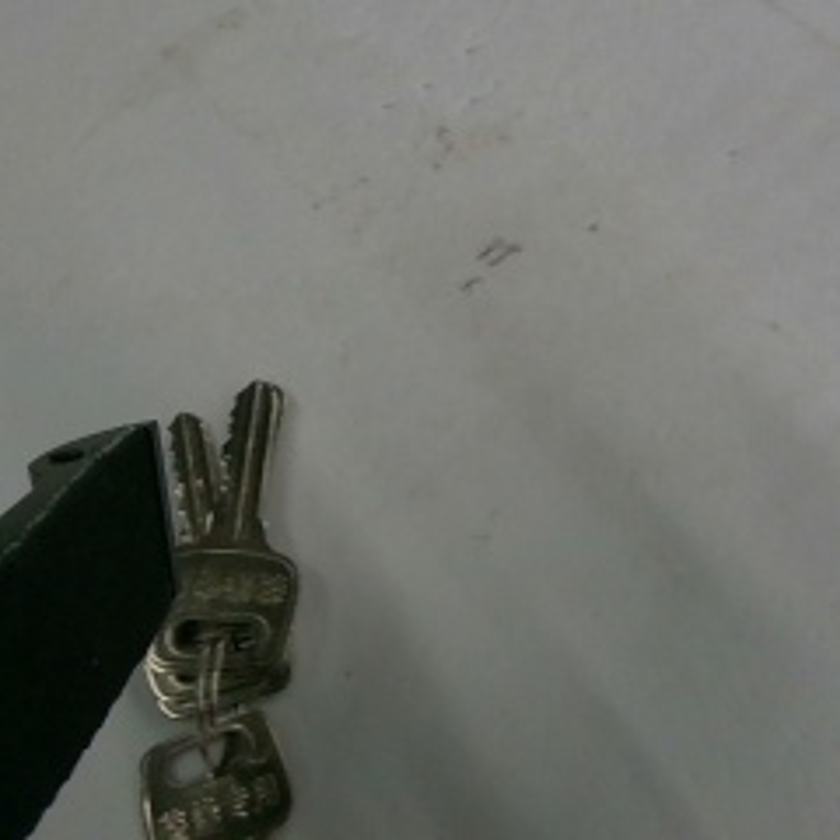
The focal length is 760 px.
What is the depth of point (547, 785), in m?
0.122
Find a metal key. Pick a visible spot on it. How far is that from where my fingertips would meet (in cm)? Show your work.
Where the fingertips would meet: pixel (511, 463), depth ≈ 11.2 cm
Metal key: pixel (225, 799), depth ≈ 11.9 cm
Ahead = object depth − fingertip depth = 11.9 − 11.2 = 0.7 cm
Right of the fingertips ≈ -4.4 cm
Down from the fingertips ≈ 5.3 cm
Total distance = √(ahead² + right² + down²) = √(0.7² + (-4.4)² + 5.3²) = 6.9 cm
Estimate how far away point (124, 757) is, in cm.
12.5
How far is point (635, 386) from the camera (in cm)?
14.8
